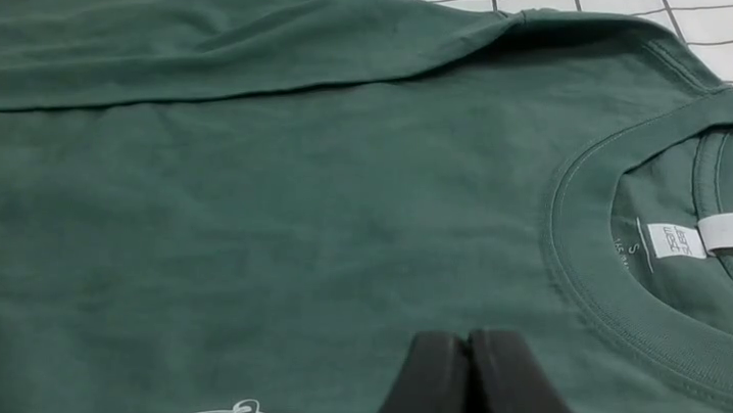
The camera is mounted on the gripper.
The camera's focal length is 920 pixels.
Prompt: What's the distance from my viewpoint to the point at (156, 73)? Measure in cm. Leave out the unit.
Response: 49.7

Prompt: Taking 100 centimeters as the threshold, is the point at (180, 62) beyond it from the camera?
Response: no

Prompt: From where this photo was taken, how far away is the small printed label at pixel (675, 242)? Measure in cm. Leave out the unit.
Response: 34.1

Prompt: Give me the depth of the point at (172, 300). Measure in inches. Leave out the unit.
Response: 14.2

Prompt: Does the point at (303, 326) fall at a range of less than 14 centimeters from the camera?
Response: no

